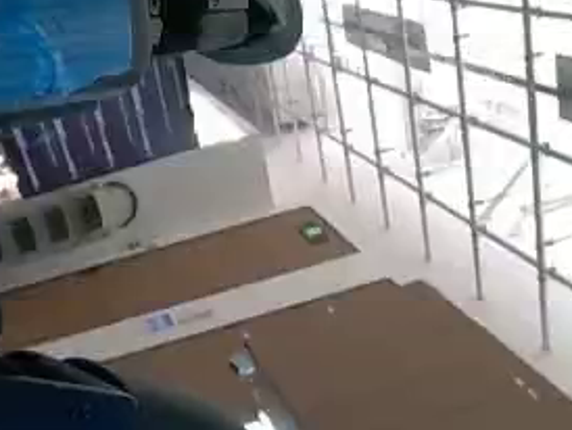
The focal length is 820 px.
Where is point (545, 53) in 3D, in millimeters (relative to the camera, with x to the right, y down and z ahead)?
(1101, -696, 3778)

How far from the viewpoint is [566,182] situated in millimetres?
3933

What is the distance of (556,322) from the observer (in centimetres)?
394.5

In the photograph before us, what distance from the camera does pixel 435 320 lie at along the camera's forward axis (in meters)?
4.026

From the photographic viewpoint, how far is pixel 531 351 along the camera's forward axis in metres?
3.784

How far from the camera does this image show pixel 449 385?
140.26 inches

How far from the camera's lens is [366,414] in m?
3.463

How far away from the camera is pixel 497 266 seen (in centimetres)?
439.8

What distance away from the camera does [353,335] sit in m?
4.009

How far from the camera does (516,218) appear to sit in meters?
4.358

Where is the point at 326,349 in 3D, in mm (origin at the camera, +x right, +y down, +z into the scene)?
(180, 637, 3935)
